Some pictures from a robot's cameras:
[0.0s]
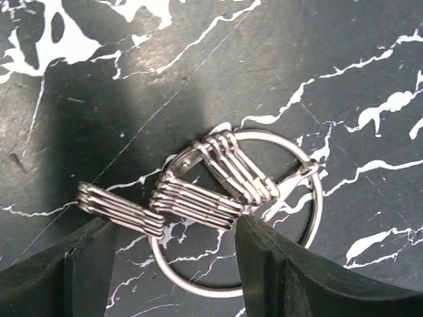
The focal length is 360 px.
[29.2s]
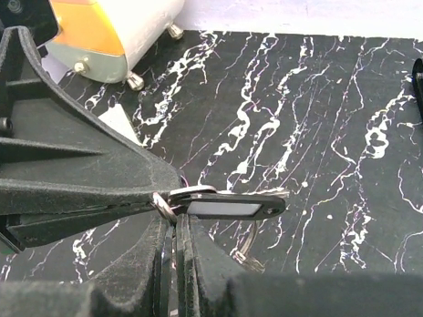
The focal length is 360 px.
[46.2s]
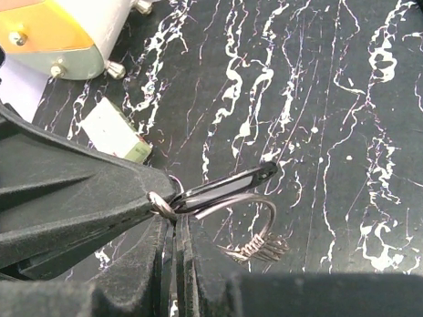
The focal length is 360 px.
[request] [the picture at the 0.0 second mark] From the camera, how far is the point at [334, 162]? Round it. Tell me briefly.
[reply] That's 0.17 m.
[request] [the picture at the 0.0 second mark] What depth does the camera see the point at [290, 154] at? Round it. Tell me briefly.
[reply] It's about 0.16 m away.
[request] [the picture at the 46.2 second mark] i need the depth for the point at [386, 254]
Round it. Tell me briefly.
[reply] Maybe 0.32 m.
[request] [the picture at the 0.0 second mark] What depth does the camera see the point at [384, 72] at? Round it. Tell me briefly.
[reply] I'd say 0.17 m.
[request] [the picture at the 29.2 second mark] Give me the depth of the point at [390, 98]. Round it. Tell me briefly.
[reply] It's about 0.46 m away.
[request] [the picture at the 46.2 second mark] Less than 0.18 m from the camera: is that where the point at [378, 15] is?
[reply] no
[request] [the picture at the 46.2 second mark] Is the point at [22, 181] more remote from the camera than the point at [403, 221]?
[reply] no
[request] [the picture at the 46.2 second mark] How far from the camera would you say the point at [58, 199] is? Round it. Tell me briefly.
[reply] 0.14 m.
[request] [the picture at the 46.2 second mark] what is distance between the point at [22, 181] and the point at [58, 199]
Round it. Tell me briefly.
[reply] roughly 0.02 m
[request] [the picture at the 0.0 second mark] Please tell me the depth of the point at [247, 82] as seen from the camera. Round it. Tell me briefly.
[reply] Roughly 0.15 m from the viewpoint.
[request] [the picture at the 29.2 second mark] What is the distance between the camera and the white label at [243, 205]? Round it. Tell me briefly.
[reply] About 0.15 m.
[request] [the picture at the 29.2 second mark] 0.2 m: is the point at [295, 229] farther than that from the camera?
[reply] yes
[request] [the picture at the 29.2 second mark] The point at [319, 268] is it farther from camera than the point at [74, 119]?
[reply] yes
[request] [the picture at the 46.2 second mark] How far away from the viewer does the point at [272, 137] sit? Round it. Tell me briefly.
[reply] I'd say 0.41 m.
